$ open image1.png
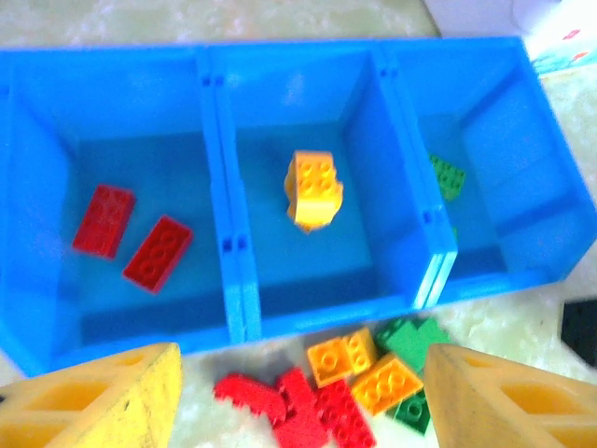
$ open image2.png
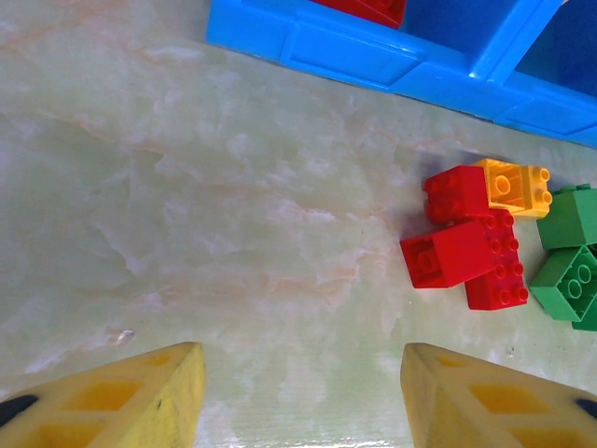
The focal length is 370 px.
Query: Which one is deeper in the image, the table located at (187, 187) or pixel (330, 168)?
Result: That's pixel (330, 168).
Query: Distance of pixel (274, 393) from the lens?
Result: Maybe 192 mm.
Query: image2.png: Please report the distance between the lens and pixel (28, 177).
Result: Roughly 171 mm.
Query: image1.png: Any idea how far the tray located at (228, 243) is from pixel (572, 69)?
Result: That's roughly 547 mm.
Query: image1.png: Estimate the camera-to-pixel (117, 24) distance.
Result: Close to 423 mm.
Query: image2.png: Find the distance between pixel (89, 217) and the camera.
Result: 177 mm from the camera.
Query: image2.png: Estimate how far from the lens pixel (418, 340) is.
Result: 227 mm.
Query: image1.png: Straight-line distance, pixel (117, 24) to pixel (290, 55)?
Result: Somewhere around 246 mm.
